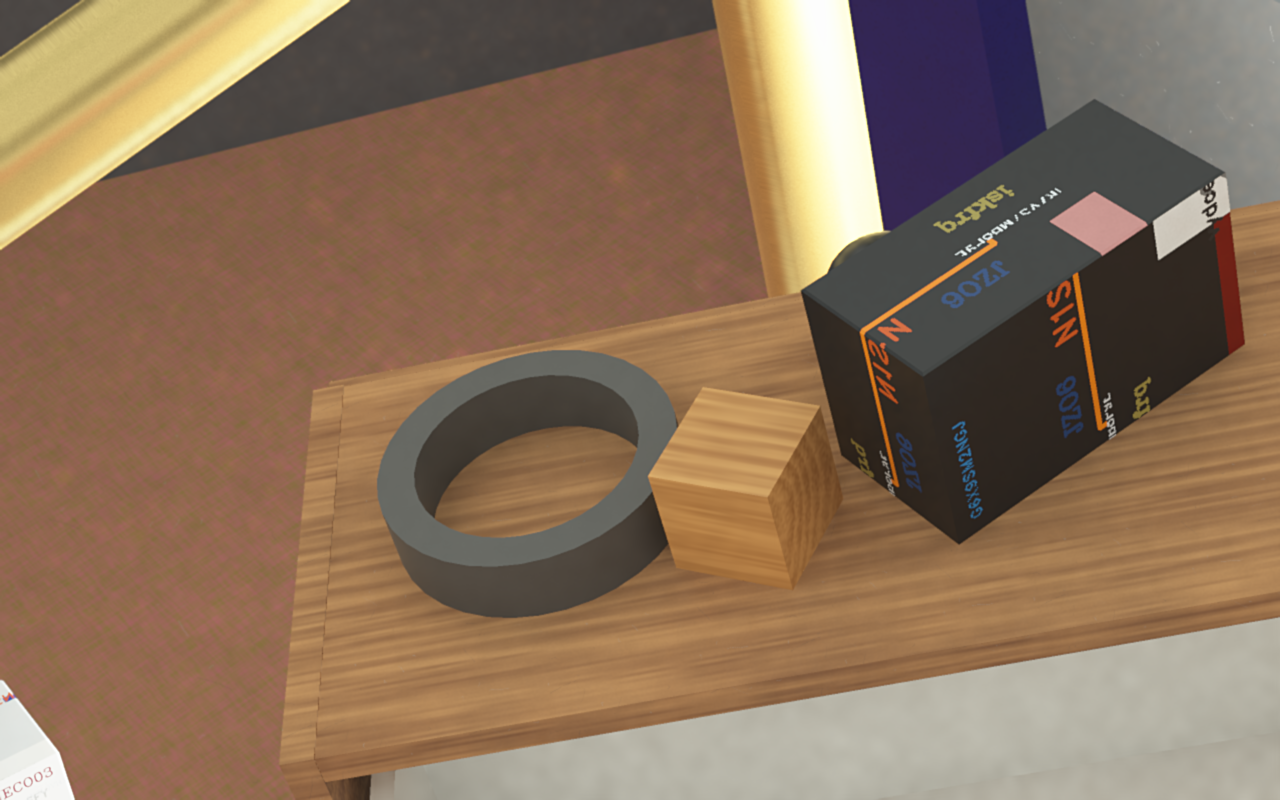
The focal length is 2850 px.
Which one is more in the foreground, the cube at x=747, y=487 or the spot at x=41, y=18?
the cube at x=747, y=487
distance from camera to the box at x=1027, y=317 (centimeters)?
~86.0 cm
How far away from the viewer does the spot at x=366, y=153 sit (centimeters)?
~354.4 cm
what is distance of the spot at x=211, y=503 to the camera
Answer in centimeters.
~312.0 cm
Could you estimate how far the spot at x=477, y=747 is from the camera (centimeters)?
~88.6 cm
